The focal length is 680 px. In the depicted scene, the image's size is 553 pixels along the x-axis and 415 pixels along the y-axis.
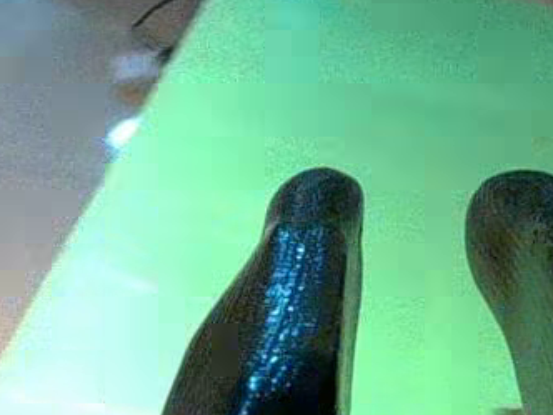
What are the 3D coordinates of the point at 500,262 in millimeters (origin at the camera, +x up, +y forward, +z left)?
(-8, 90, -31)

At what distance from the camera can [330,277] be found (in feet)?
0.237

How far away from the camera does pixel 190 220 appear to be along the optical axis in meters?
0.354

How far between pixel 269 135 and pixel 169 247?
9.9 cm

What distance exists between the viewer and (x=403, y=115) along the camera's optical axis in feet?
1.406

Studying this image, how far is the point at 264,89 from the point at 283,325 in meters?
0.375

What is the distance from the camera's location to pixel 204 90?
16.63 inches

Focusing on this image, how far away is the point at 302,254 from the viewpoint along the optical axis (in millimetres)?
74

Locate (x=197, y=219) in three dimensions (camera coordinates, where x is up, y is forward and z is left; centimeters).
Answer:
(-0.6, 35.6, 3.9)

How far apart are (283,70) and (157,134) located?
0.102 meters

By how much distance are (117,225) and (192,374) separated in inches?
11.41

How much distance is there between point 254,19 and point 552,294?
43.8 cm

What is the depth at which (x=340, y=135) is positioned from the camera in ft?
1.344

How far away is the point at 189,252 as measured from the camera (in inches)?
13.42

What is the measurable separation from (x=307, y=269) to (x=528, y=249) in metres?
0.028

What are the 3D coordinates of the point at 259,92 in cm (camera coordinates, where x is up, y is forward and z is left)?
(7.3, 42.7, 1.0)

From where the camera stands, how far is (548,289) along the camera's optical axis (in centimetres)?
7.2

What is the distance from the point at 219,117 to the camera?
16.06 inches
